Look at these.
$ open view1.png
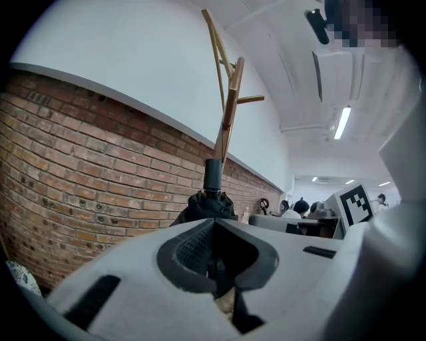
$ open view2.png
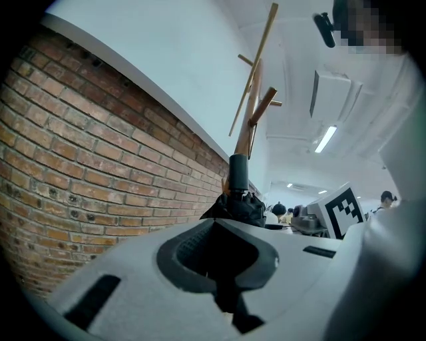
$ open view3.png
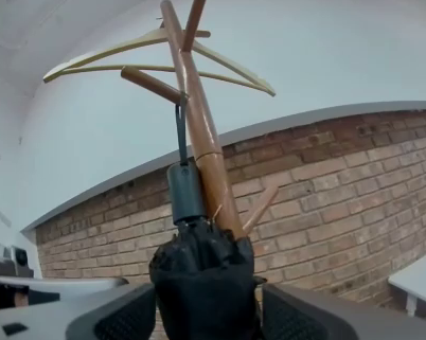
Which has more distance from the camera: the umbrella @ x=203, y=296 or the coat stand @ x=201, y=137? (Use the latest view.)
the coat stand
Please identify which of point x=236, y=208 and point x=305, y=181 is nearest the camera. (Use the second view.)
point x=236, y=208
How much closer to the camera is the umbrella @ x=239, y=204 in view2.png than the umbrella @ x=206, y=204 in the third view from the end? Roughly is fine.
25 millimetres
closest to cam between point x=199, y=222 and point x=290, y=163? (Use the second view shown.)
point x=199, y=222
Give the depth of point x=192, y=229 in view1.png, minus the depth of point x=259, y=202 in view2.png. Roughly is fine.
-61 millimetres
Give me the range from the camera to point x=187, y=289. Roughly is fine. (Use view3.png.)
76 millimetres
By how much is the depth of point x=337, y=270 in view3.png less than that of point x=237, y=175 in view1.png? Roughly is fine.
641 millimetres
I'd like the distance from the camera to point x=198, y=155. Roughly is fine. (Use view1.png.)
715 millimetres
